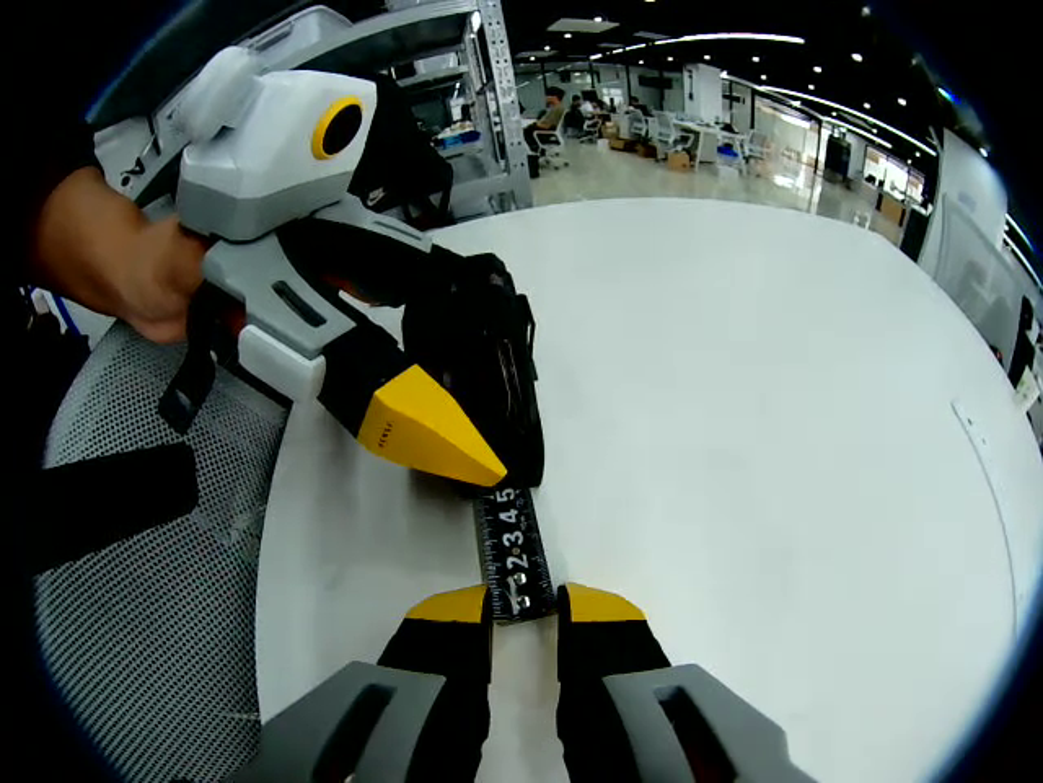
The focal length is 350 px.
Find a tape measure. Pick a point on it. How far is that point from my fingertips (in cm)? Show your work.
Where the fingertips would meet: at (537, 572), depth ≈ 12.5 cm
Tape measure: at (512, 555), depth ≈ 11.4 cm
Ahead = object depth - fingertip depth = 11.4 - 12.5 = -1.1 cm
Right of the fingertips ≈ -0.9 cm
Down from the fingertips ≈ -1.3 cm
Distance = √(ahead² + right² + down²) = √((-1.1)² + (-0.9)² + (-1.3)²) = 1.9 cm
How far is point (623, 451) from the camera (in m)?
0.164
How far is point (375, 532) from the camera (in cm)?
15.3
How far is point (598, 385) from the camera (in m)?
0.191
